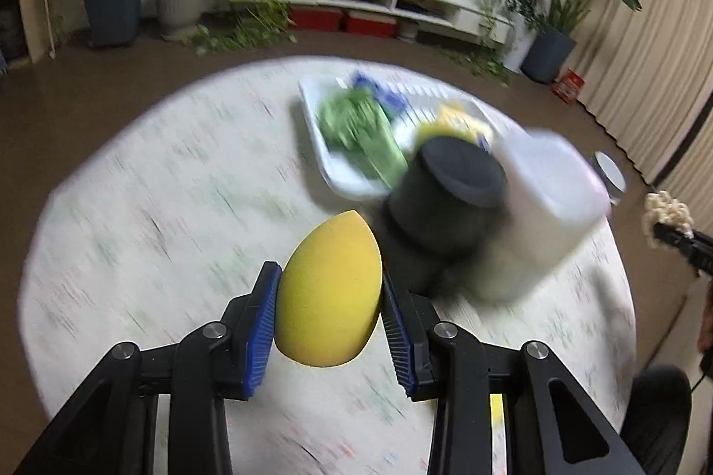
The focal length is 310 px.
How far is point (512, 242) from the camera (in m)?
0.192
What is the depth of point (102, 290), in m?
0.182
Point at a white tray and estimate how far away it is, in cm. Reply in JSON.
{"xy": [334, 177], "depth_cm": 26.1}
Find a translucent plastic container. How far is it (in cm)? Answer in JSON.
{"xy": [558, 199], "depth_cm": 16.2}
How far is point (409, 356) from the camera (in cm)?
7.2
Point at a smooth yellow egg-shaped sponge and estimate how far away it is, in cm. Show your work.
Position in the image: (329, 291)
Endpoints: (279, 282), (379, 294)
Apparent size = √((379 - 279)² + (294 - 282)²) = 101 px
Actual size ≈ 3.4 cm
Distance from the camera = focal length × actual size / apparent size = 310 × 3.4 / 101 = 10.4 cm
